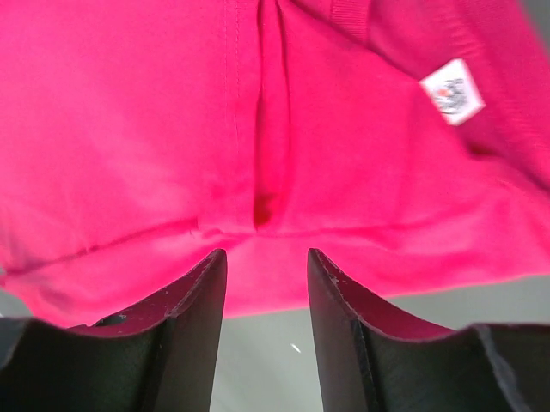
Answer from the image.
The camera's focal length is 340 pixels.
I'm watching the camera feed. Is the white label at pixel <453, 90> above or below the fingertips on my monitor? Above
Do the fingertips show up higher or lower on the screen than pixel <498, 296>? Higher
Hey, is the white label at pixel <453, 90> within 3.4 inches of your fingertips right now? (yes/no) No
